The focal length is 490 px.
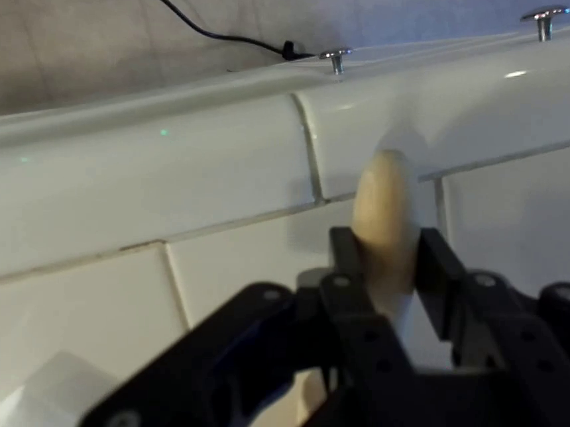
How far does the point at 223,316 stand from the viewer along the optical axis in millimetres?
112

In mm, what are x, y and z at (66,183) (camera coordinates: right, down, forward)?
(-75, -10, 169)

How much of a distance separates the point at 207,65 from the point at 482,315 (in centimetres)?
105.0

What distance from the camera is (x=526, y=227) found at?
211mm

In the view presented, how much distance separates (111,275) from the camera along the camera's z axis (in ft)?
0.595

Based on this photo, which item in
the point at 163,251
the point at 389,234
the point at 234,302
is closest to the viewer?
the point at 234,302

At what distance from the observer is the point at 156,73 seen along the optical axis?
105.8cm

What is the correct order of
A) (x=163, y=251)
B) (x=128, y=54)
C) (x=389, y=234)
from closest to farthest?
(x=389, y=234) → (x=163, y=251) → (x=128, y=54)

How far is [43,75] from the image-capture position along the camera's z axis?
101.8 centimetres

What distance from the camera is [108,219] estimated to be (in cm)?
17.5

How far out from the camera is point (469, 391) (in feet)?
0.298

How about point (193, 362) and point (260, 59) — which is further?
point (260, 59)

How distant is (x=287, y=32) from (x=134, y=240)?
99.9 cm

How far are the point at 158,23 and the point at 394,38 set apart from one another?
1.754 ft

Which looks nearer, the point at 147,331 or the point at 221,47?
the point at 147,331

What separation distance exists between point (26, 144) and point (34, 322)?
0.064m

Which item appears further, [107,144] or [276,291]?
[107,144]

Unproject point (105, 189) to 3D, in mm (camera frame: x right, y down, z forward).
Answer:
(-63, -9, 172)

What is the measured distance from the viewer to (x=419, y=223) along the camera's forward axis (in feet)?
0.542

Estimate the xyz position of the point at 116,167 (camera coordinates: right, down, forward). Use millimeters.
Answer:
(-59, -16, 171)

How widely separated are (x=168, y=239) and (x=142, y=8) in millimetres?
978

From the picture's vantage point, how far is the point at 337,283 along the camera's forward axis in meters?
0.126
